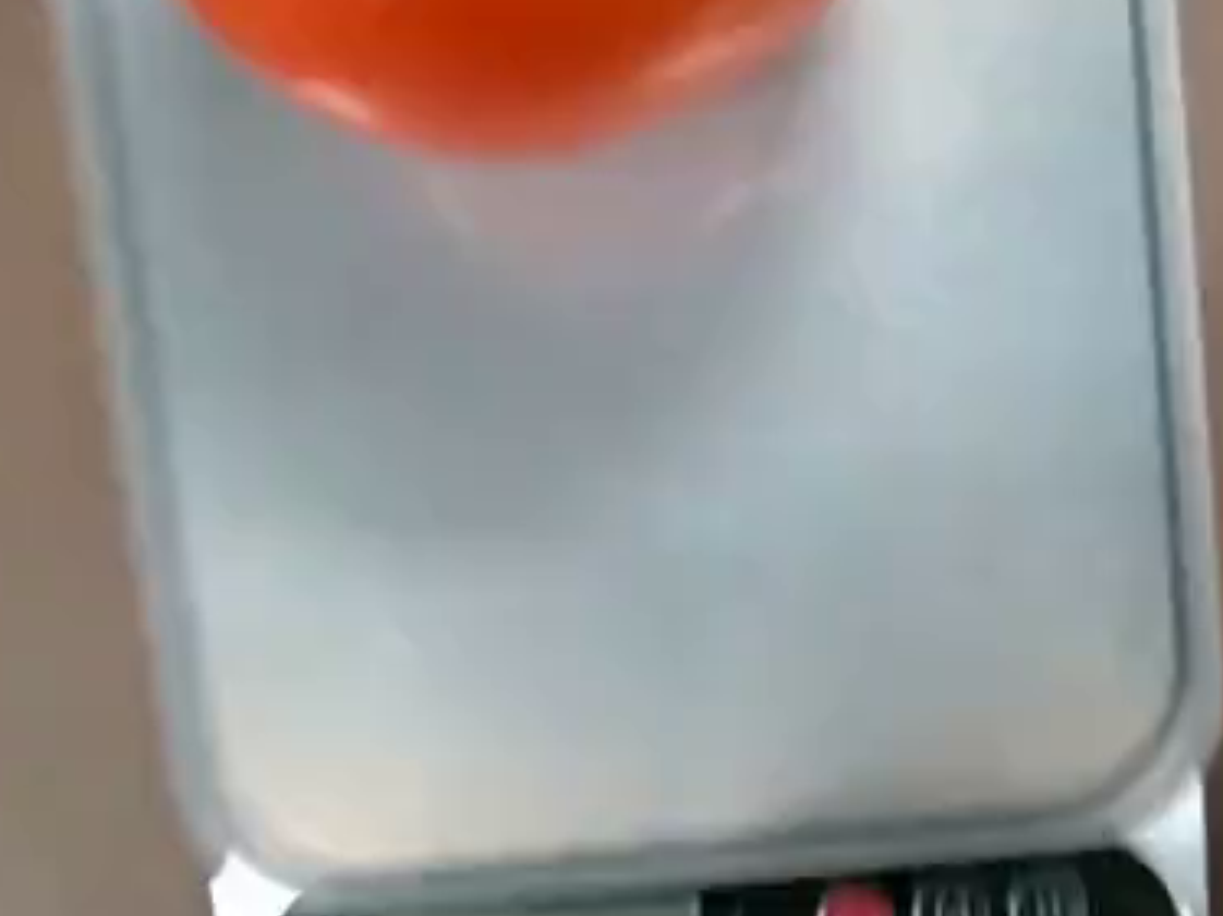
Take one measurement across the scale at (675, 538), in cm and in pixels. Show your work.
Physical size ≈ 14.3 cm
Opposite edges: (136, 529), (1204, 472)
Size in the image = √((1204 − 136)² + (529 − 472)²) = 1070 px
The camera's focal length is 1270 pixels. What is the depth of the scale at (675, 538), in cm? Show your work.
Distance = focal length × physical size ÷ size in the image = 1270 × 14.3 ÷ 1070 = 17.0 cm
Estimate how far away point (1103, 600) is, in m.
0.170
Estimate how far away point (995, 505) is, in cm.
16.9
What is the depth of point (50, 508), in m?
0.205
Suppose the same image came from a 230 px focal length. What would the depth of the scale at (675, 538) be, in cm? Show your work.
Distance = focal length × physical size ÷ size in the image = 230 × 14.3 ÷ 1070 = 3.1 cm
